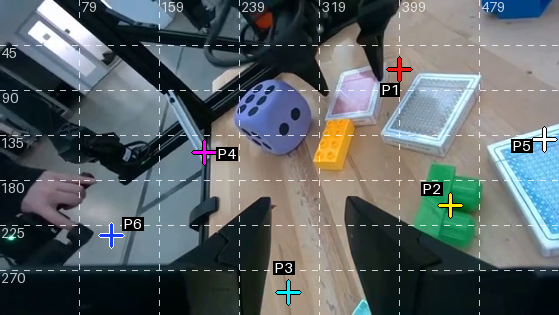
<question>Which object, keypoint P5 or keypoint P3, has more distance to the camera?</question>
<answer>Keypoint P3.</answer>
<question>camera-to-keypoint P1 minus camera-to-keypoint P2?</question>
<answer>Approximately 149 millimeters.</answer>
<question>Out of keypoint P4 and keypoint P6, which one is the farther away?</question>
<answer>Keypoint P6.</answer>
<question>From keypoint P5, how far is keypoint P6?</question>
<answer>Approximately 2919 millimeters.</answer>
